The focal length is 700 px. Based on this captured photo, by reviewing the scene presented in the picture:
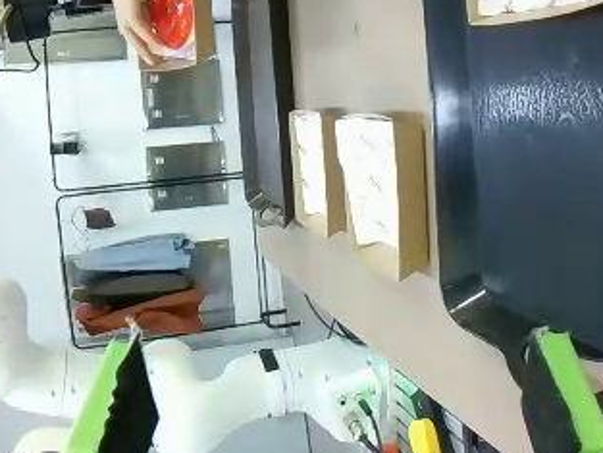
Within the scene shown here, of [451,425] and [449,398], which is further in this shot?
[451,425]

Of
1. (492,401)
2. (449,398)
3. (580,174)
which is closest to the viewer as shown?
(580,174)

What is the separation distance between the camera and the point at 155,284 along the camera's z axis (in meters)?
4.233

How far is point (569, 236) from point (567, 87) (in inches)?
3.49

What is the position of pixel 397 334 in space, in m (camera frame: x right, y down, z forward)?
(0.095, 0.109, 0.690)

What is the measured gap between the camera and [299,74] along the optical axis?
90.5cm

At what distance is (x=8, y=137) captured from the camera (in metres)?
4.017

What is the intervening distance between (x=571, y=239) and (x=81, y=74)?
4120 millimetres

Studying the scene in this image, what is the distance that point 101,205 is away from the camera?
13.854 feet

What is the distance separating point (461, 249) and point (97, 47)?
4.039 m

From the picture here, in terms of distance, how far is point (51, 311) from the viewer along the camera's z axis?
4.187m

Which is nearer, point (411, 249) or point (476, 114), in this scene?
point (476, 114)

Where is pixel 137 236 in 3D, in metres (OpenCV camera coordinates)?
(-1.025, 0.070, 4.306)

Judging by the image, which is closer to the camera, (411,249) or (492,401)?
(492,401)

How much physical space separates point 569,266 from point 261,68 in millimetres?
730

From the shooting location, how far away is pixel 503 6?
15.07 inches

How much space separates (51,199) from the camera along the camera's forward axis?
413.2cm

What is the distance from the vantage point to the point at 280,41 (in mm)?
943

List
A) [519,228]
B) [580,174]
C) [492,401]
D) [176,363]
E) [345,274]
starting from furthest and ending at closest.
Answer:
[176,363]
[345,274]
[492,401]
[519,228]
[580,174]

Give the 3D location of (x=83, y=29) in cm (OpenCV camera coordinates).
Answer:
(-137.5, -120.7, 411.7)

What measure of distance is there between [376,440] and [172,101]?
3510 mm

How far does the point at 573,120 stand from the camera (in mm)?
380

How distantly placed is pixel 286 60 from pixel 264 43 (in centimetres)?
7.0
